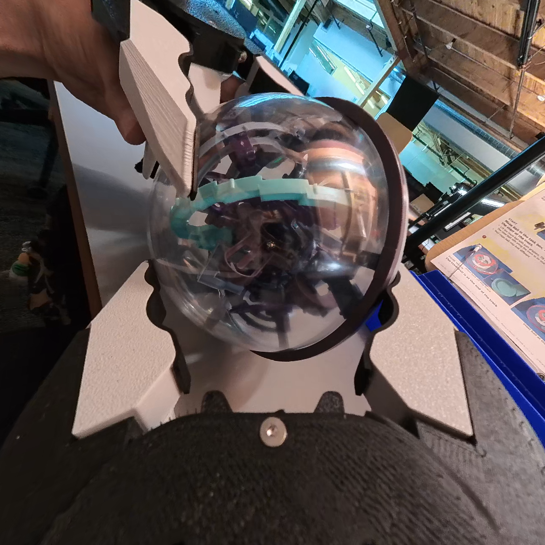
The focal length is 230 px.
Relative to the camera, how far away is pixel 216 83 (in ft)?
0.505

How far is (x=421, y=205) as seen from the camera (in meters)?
2.985

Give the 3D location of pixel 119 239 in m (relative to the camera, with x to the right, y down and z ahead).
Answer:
(-0.125, -0.027, 0.187)

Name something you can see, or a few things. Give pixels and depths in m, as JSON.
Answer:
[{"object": "small steel ball", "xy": [270, 244], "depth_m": 0.098}]

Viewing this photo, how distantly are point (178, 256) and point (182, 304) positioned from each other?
1.03 inches

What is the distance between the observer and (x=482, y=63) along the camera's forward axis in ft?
14.974

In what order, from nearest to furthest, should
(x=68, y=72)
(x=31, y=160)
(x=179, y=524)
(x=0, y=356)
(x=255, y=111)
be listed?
(x=179, y=524), (x=255, y=111), (x=68, y=72), (x=0, y=356), (x=31, y=160)

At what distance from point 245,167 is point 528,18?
16.969 feet

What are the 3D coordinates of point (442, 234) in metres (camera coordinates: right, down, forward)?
(1.566, -0.351, 2.100)

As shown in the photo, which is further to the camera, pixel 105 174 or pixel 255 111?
pixel 105 174

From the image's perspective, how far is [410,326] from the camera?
81mm

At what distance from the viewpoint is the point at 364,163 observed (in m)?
0.102

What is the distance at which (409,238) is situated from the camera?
2.865 ft

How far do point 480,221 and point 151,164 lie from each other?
0.601 metres

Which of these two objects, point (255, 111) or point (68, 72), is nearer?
point (255, 111)

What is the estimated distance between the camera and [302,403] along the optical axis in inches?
7.66

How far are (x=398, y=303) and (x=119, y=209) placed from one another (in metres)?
0.231

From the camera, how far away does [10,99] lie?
44.27 inches
